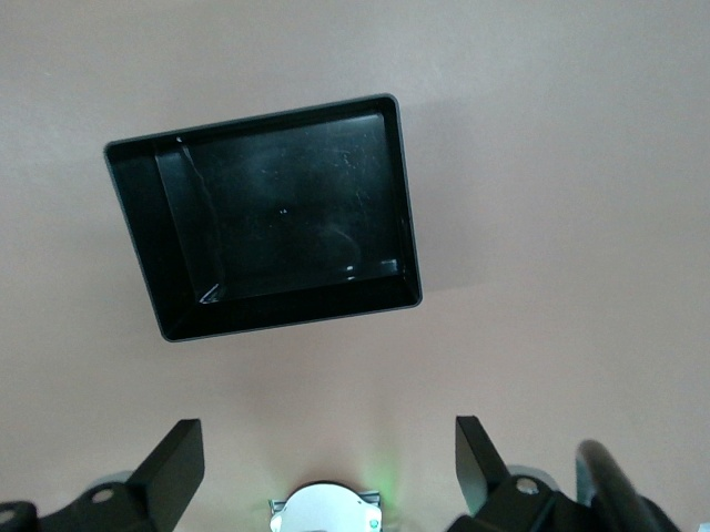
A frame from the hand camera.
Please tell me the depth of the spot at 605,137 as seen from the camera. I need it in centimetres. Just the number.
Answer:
55
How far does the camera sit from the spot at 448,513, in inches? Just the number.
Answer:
29
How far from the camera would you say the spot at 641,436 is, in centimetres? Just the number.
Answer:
68
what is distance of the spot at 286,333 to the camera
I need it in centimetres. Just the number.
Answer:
64
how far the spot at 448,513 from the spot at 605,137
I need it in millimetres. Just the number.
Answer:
643
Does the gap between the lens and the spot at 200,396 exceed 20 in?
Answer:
Yes
